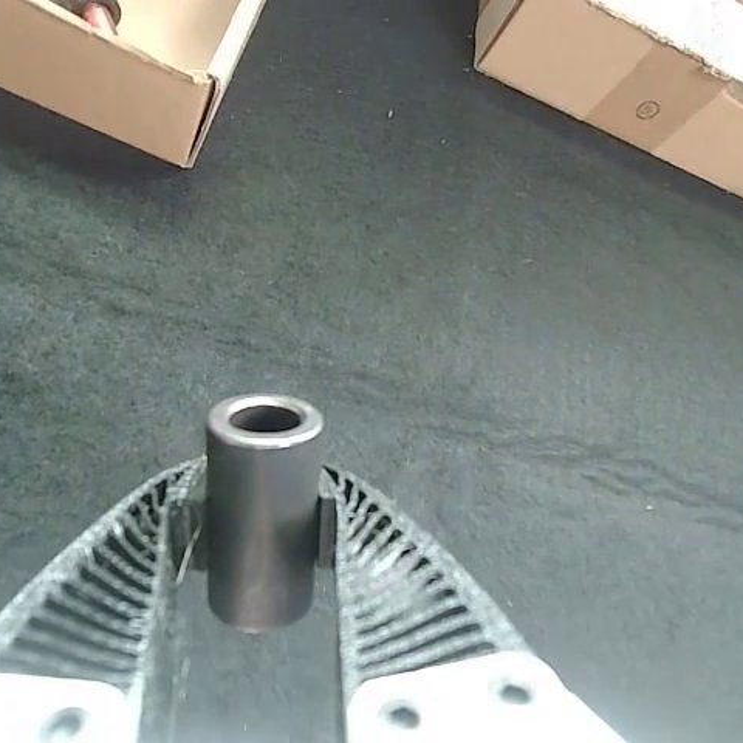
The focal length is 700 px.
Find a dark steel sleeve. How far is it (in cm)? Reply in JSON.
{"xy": [262, 466], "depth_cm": 11.1}
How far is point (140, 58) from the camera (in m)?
0.213
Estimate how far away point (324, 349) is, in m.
0.239
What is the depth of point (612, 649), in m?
0.229
